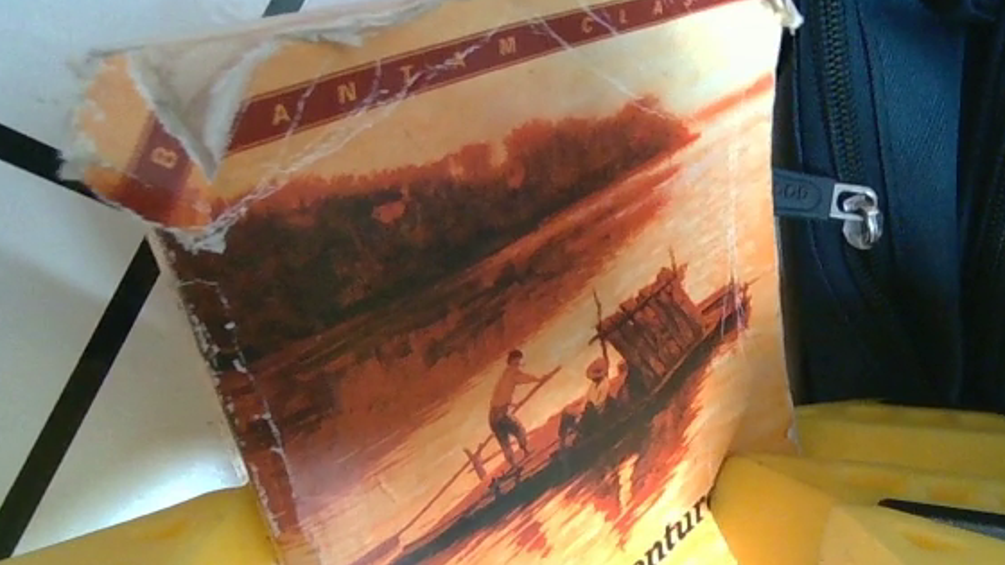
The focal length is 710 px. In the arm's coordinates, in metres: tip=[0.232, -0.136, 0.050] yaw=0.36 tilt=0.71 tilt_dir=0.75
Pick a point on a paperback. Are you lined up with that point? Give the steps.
Paperback: pixel (508, 325)
Where the gripper would land if it went straight down: (496, 495)
Error right in the image ≈ 0.001 m
Error up in the image ≈ 0.026 m
Image right, in the arm's axes = (cos(yaw), sin(yaw)) = (cos(0.36), sin(0.36)) = (0.936, 0.352)
Image up, in the arm's axes = (-sin(yaw), cos(yaw)) = (-0.352, 0.936)
Move = error right × image right + error up × image up = 0.001 × (0.936, 0.352) + 0.026 × (-0.352, 0.936) = (-0.008, 0.025) m
Target = tip + move = (0.232, -0.136) + (-0.008, 0.025) = (0.224, -0.111) m
Length of the move = √((-0.008)² + 0.025²) = 0.026 m
Lined up (within 0.02 m)? 0.026 ≥ 0.02, so no
